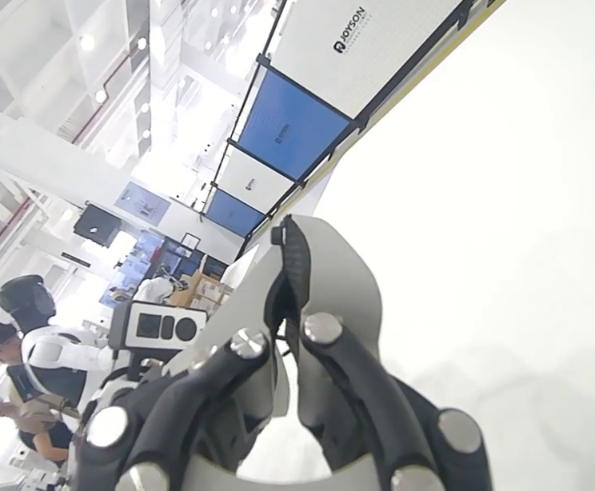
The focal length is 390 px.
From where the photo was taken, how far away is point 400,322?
0.917 feet

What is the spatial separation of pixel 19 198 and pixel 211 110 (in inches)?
154.58

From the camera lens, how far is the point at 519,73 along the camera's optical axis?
0.299 meters

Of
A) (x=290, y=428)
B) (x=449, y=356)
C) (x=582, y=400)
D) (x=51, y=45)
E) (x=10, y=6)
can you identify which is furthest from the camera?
(x=51, y=45)

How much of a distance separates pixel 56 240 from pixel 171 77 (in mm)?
3853

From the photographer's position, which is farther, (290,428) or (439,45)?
(439,45)

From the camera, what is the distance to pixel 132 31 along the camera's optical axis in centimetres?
706.9

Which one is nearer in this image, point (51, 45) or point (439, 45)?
point (439, 45)

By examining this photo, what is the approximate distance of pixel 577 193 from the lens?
7.74 inches

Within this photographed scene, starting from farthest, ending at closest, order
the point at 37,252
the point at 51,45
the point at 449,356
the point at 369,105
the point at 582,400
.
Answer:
the point at 37,252 > the point at 51,45 > the point at 369,105 > the point at 449,356 > the point at 582,400

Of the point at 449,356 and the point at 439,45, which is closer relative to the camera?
the point at 449,356

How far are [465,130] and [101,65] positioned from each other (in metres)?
8.144

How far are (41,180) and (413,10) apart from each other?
496.1 cm

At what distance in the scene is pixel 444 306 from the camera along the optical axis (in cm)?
24.6

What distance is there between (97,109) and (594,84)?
8.287 m

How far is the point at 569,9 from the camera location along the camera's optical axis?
0.915 feet

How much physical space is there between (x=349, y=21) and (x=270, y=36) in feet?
2.128

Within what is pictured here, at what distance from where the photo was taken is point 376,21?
2352 millimetres

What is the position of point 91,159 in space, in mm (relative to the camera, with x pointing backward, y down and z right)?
(-5059, -1219, -2906)

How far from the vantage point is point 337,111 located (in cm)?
308.7

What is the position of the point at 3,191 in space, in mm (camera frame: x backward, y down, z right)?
(-6228, -949, -5177)

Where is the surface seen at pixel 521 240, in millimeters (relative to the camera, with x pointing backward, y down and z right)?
(-215, -3, 133)

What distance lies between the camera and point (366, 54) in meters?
2.570
